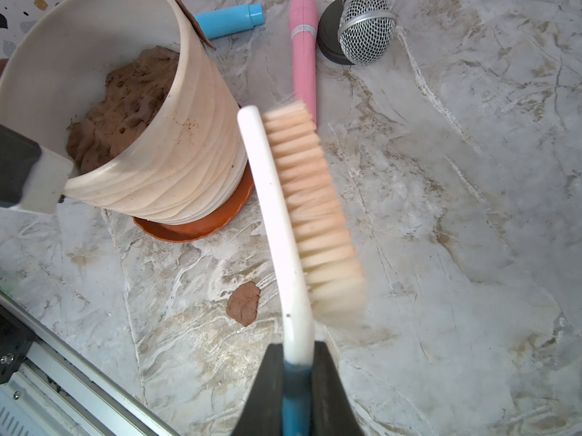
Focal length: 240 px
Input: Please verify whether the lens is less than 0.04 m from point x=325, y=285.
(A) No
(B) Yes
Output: (A) No
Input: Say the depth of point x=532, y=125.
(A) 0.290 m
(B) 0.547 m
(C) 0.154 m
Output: (A) 0.290 m
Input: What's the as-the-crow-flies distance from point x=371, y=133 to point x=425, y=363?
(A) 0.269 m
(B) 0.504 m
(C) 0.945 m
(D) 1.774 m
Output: (A) 0.269 m
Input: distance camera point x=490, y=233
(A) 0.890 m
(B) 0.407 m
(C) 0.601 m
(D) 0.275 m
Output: (D) 0.275 m
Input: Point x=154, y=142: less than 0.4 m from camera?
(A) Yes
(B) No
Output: (A) Yes
